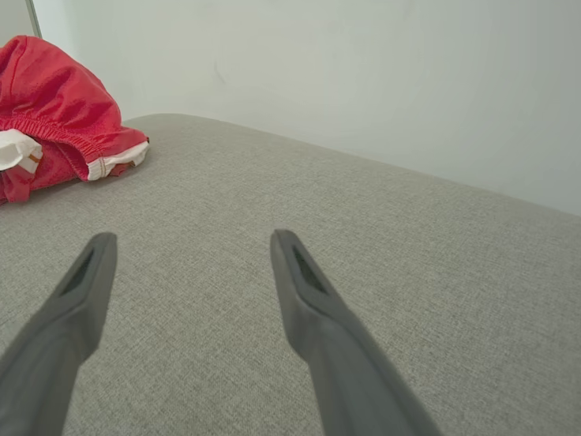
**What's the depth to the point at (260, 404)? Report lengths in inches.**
About 6.6 in.

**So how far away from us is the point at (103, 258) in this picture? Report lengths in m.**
About 0.092 m.

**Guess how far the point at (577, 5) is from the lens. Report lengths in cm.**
About 42.5 cm.

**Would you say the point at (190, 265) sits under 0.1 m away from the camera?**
No.

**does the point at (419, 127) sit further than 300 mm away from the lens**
Yes.

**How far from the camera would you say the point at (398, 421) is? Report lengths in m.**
About 0.065 m.

